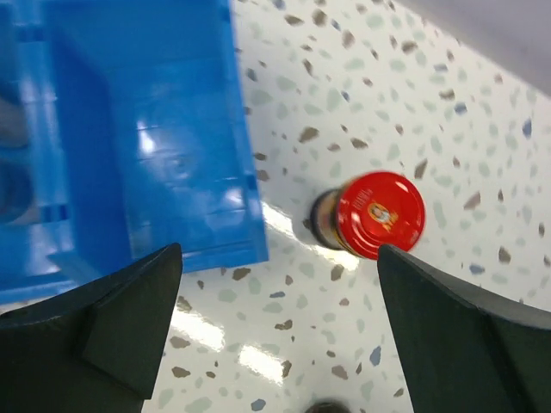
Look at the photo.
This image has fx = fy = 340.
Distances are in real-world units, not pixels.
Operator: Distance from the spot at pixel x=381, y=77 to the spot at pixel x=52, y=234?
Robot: approximately 36.4 cm
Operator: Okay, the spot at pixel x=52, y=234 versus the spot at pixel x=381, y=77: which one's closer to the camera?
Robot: the spot at pixel x=52, y=234
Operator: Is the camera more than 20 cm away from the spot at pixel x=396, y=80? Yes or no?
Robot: yes
